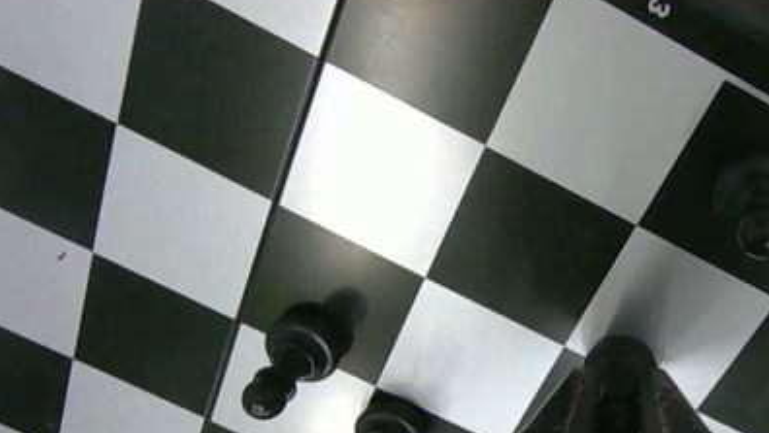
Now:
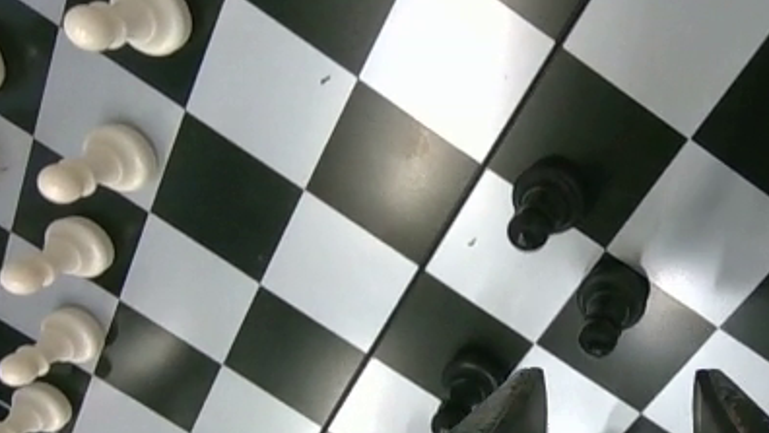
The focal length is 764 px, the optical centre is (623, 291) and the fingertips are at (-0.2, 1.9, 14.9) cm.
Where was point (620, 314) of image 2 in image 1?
out of view
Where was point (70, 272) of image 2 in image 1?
out of view
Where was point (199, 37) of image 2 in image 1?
out of view
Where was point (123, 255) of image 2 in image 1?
out of view
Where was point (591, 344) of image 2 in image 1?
out of view
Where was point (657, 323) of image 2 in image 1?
out of view
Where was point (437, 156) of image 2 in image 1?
[191, 316]
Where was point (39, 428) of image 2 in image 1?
out of view
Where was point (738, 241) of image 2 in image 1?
[499, 366]
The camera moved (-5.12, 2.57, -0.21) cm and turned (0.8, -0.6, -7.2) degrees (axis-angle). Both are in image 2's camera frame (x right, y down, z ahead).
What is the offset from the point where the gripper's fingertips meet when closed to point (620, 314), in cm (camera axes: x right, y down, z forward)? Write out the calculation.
In image 1: out of view, so can't triangulate
Depth by eye ≈ 16.6 cm
Right of the camera = (x − centre x) × depth / focal length = (620 − 623) × 16.6 / 764 = -0.1 cm
Down from the camera = (y − centre y) × depth / focal length = (314 − 291) × 16.6 / 764 = 0.5 cm
From the fingertips = (right, down, depth) − fingertips = (-0.1, 0.5, 16.6) − (-0.2, 1.9, 14.9) = (0.1, -1.4, 1.7) cm
Would closing now pinch that exact spot? no
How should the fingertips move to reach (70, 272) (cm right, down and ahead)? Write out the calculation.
In image 1: out of view, so can't triangulate
Depth by eye ≈ 18.9 cm
Right of the camera ≈ -13.9 cm
Down from the camera ≈ -0.5 cm
From the fingertips = (right, down, depth) − fingertips = (-13.9, -0.5, 18.9) − (-0.2, 1.9, 14.9) = (-13.7, -2.4, 4.0) cm
Would closing now pinch that exact spot? no
